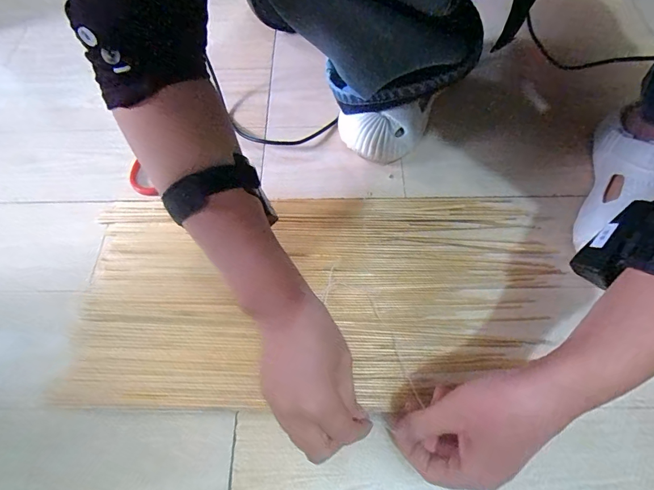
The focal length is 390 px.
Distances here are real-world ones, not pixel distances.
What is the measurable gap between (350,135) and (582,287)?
0.308m

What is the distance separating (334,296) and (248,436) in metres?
0.154

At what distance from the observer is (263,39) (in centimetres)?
62.0

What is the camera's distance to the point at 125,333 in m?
0.405

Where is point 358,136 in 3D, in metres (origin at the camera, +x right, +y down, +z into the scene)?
(0.038, -0.132, 0.477)

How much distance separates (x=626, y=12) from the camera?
558mm

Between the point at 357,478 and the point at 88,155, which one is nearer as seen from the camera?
the point at 357,478

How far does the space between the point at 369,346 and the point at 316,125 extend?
322 millimetres

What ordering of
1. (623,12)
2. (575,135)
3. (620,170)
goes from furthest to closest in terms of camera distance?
(623,12) > (575,135) > (620,170)

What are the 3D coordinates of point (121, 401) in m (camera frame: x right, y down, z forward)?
(-0.194, 0.149, 0.376)

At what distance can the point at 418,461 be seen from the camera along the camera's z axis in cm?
31.2

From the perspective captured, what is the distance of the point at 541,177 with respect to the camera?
1.586ft

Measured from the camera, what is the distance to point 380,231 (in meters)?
0.451

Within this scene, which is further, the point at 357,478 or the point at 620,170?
the point at 620,170

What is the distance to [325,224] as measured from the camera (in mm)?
457

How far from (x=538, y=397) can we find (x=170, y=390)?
12.36 inches

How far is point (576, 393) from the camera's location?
24.5cm

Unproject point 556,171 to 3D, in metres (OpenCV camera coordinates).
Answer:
(0.285, -0.092, 0.486)

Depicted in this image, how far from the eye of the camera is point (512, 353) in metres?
0.385

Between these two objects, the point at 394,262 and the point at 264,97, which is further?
the point at 264,97

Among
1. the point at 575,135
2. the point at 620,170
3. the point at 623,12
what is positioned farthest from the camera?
the point at 623,12

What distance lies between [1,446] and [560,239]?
598 millimetres

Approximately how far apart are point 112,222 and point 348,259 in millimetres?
282
